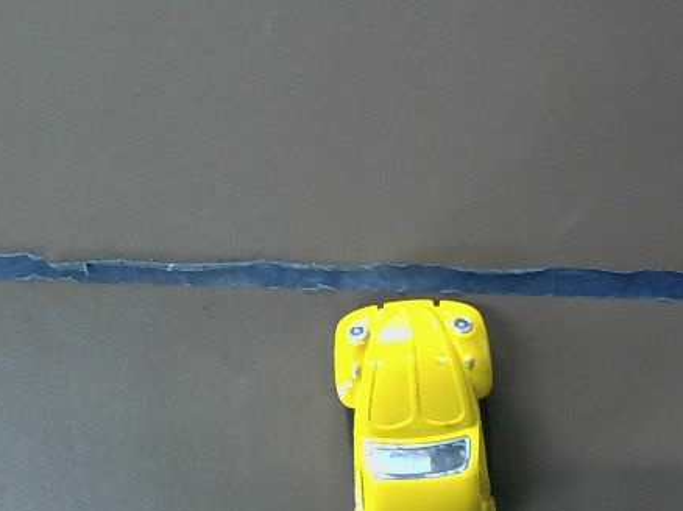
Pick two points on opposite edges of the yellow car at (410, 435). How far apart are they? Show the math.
Real size ≈ 3.7 cm
Opposite edges: (352, 438), (480, 433)
Size in the image = √((480 - 352)² + (438 - 433)²) = 128 px
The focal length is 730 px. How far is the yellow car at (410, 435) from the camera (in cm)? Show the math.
Depth = focal length · real size / size in the image = 730 · 3.7 / 128 = 21.1 cm
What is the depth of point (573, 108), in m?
0.220
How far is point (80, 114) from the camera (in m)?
0.217
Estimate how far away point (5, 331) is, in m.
0.234
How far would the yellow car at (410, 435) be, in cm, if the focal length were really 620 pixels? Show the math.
Depth = focal length · real size / size in the image = 620 · 3.7 / 128 = 17.9 cm
